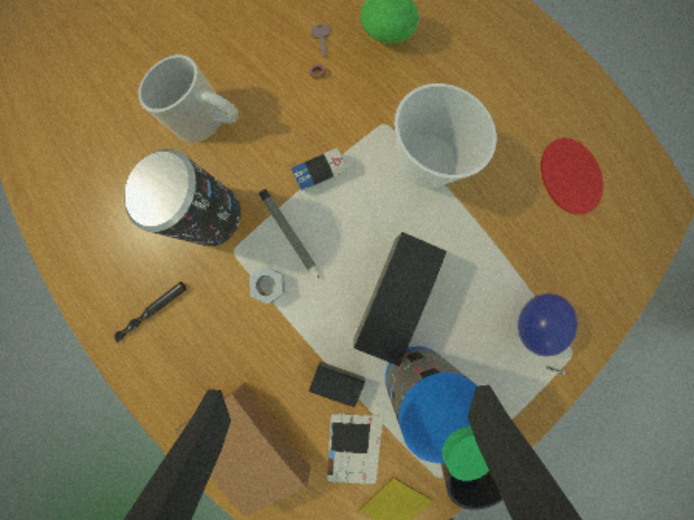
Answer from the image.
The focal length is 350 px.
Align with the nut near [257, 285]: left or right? left
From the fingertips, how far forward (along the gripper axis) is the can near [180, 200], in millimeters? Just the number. 130
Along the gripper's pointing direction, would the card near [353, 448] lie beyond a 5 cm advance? Yes
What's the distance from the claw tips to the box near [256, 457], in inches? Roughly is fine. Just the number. 9
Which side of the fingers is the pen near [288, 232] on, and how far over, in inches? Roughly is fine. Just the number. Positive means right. -2
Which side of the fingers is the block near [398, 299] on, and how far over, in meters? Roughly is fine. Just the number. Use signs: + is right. 0.05
